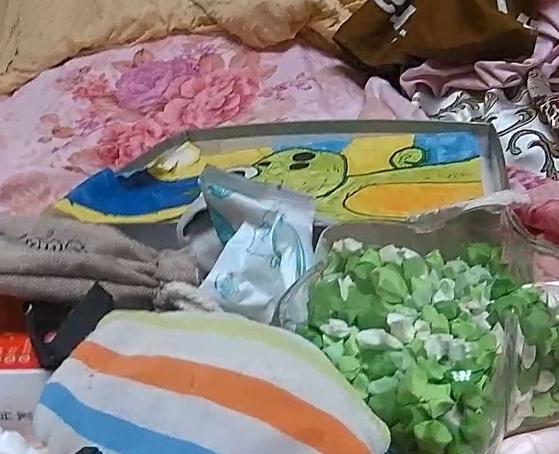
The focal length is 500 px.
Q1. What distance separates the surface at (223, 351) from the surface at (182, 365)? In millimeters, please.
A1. 14 millimeters.

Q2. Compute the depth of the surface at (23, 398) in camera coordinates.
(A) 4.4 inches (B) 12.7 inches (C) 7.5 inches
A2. (C)

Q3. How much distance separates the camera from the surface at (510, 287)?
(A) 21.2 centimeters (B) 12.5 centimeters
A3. (A)

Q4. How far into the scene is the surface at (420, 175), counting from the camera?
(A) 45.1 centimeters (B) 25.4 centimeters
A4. (A)

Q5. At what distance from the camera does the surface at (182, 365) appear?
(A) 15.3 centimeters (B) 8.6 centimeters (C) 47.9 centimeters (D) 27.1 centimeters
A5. (A)

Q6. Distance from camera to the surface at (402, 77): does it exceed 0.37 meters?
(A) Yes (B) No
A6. (A)

